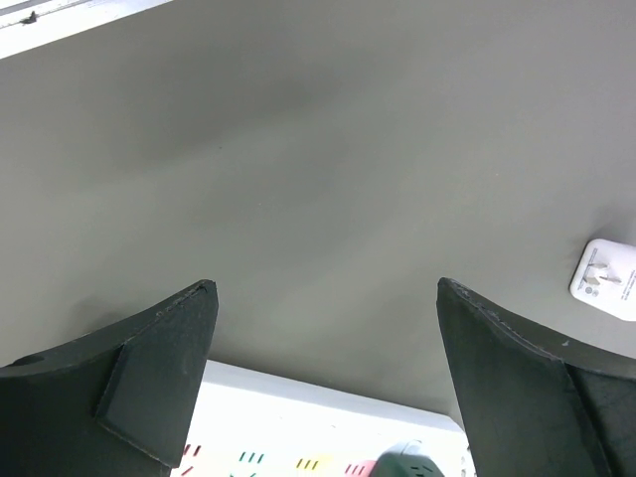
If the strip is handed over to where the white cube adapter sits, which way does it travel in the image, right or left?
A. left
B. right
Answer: B
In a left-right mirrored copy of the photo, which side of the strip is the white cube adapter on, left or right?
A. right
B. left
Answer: B
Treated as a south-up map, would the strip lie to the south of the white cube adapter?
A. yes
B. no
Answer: B
